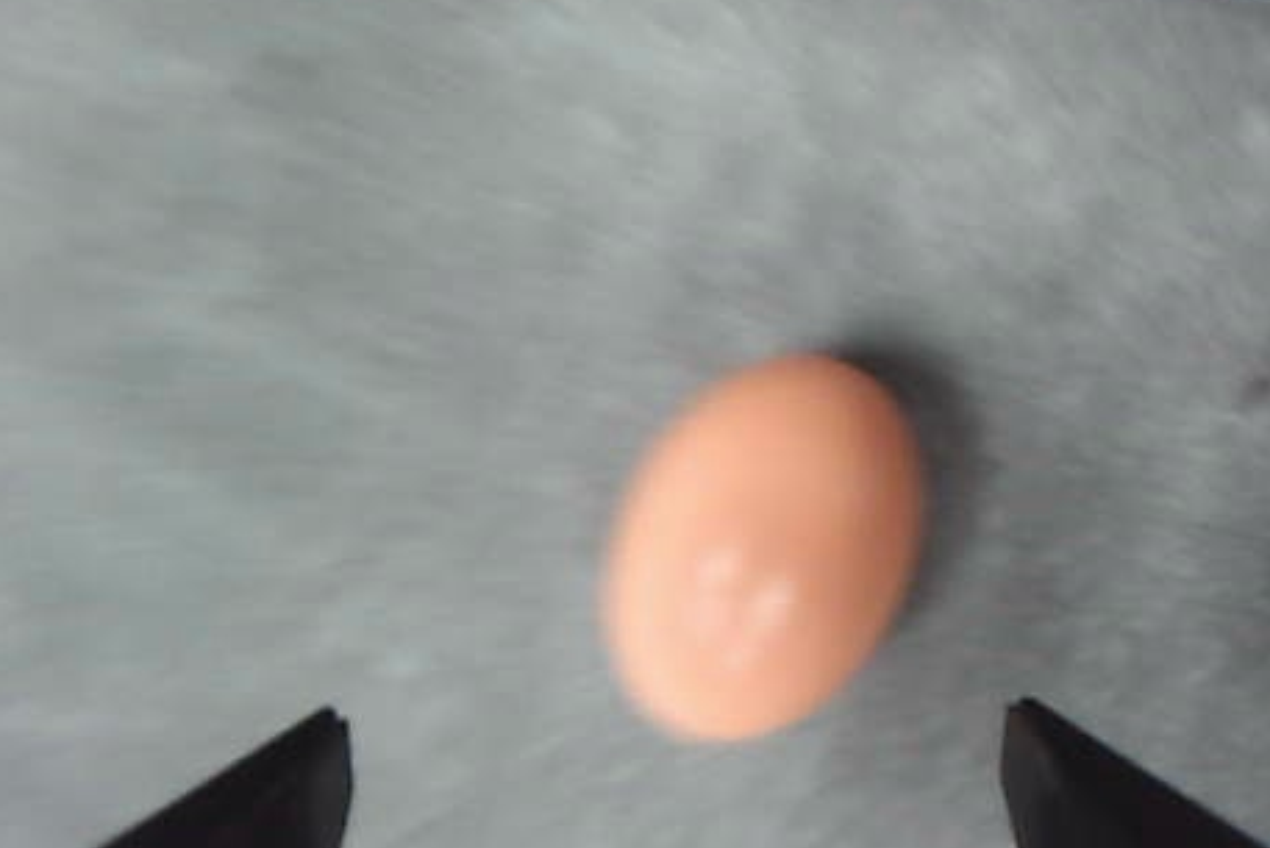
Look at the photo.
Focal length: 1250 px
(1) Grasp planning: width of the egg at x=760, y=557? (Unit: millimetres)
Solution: 44mm
